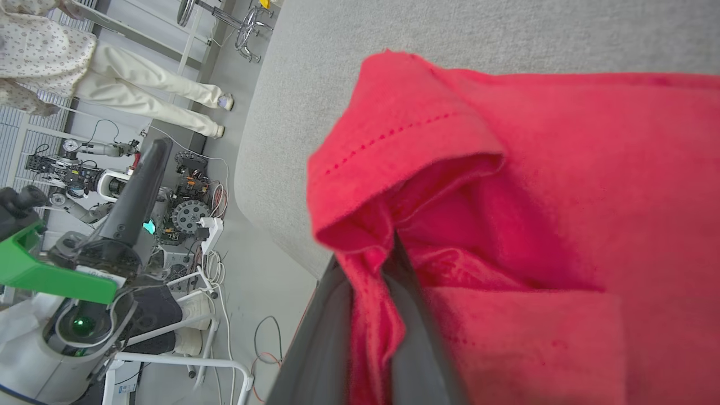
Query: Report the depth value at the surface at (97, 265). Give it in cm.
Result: 20.2
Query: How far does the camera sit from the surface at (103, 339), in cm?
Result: 22.1
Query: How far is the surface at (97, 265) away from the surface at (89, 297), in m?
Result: 0.024
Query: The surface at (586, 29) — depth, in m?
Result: 0.130
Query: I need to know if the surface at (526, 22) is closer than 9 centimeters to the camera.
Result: no
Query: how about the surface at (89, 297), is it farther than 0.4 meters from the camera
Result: no
